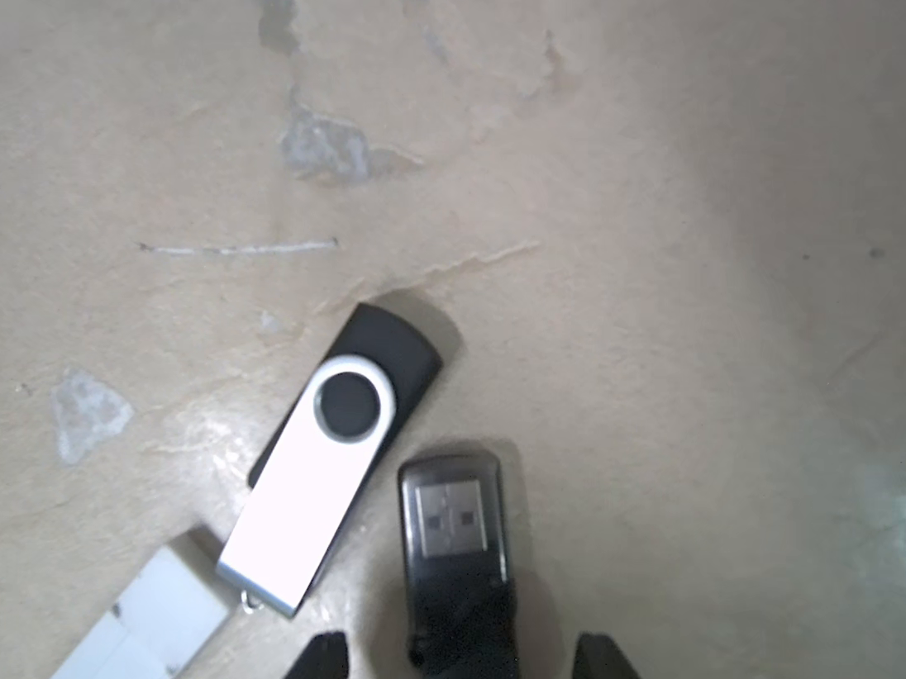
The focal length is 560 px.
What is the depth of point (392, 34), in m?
0.111
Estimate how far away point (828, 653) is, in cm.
10.3
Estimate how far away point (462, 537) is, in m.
0.101
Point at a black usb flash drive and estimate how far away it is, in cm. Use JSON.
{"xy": [449, 488], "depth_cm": 10.2}
